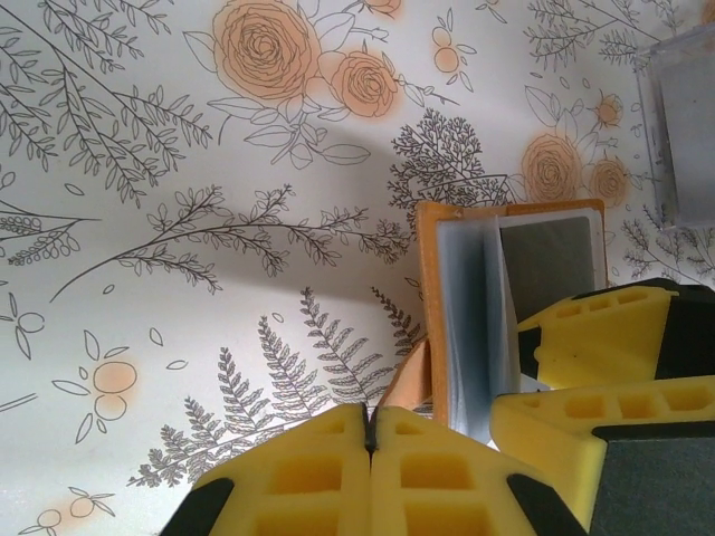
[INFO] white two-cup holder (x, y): no white two-cup holder visible
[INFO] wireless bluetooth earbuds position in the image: can't see any wireless bluetooth earbuds
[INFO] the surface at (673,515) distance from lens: 10.0 centimeters
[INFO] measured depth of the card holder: 13.5 centimeters
